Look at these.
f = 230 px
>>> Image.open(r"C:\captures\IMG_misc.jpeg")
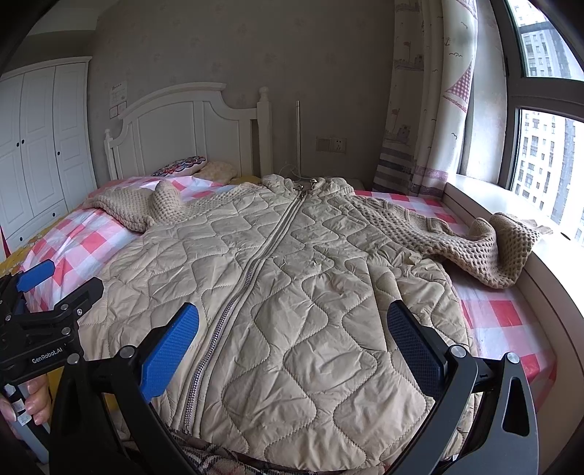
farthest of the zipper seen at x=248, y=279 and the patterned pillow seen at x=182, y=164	patterned pillow
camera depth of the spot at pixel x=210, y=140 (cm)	123
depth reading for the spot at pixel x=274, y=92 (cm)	106
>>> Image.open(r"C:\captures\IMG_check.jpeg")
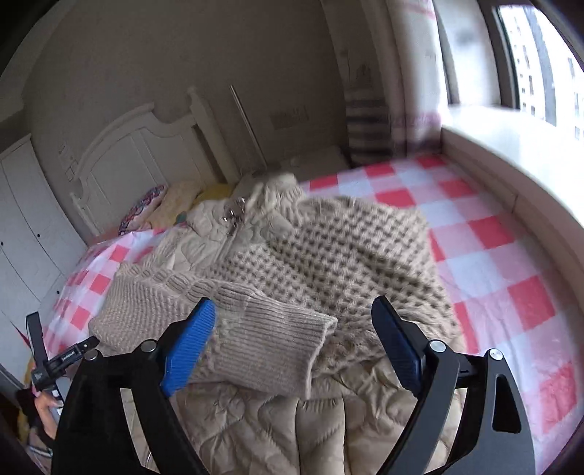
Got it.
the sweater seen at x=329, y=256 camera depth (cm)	21
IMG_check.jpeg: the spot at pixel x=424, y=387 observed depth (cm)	5
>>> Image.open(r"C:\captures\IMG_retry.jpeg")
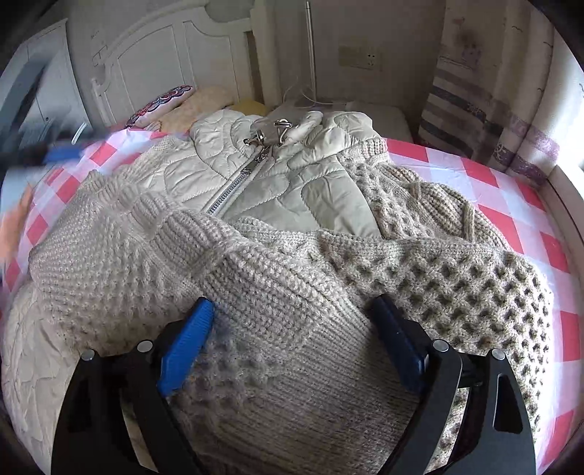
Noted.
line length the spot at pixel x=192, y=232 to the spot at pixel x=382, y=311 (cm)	11
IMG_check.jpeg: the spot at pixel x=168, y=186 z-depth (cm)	109
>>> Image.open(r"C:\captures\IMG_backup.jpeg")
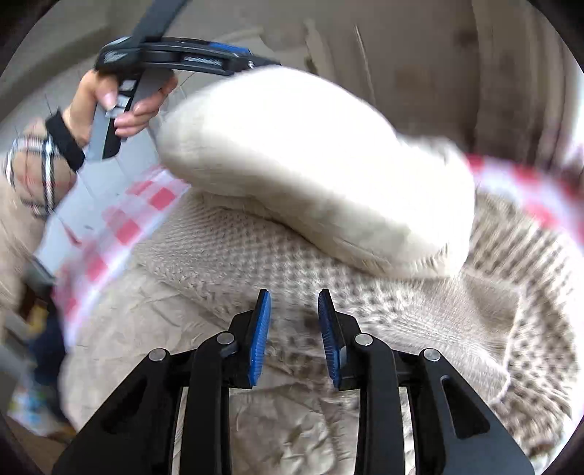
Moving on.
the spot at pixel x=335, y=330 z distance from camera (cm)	8
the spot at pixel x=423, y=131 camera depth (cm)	63
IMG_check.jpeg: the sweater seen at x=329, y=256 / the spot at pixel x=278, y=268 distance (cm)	5
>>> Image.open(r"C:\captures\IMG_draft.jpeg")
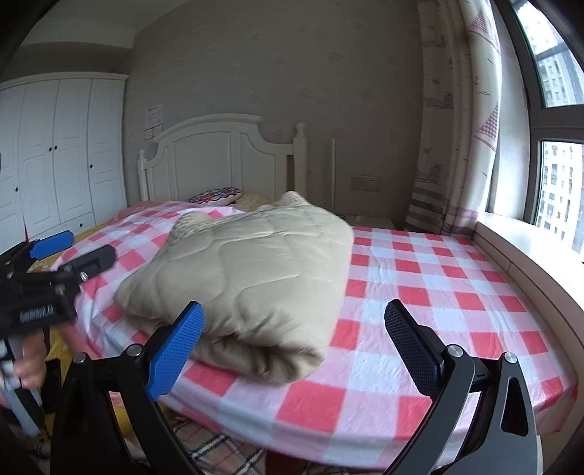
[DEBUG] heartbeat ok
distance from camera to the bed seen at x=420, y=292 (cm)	34
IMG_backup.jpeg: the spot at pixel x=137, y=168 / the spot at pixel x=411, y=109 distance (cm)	226
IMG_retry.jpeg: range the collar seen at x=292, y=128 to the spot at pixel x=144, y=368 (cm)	22
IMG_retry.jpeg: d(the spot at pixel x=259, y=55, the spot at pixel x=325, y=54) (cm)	27
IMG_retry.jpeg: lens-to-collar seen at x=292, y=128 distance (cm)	20
